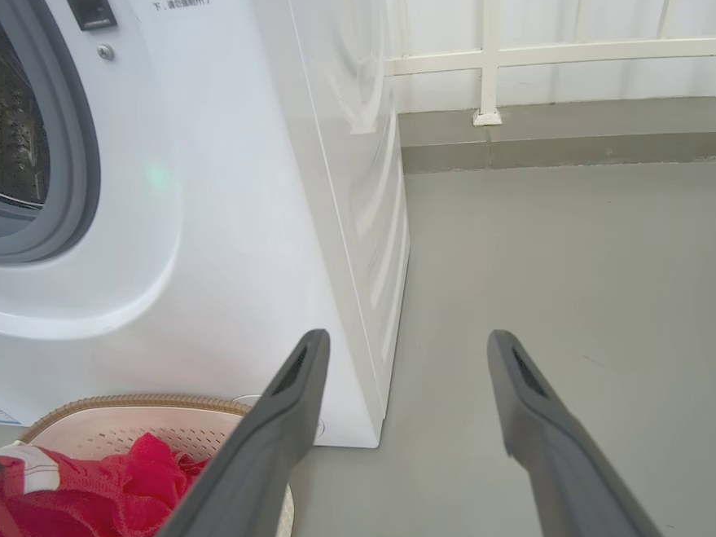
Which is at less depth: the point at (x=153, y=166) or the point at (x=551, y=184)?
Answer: The point at (x=153, y=166).
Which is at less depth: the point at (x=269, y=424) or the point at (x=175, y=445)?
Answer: The point at (x=269, y=424).
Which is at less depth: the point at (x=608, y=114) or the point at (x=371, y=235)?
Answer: The point at (x=371, y=235).
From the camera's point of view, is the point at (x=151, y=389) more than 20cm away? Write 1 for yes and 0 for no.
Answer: 1
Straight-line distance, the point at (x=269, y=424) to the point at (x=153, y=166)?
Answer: 25.3cm.
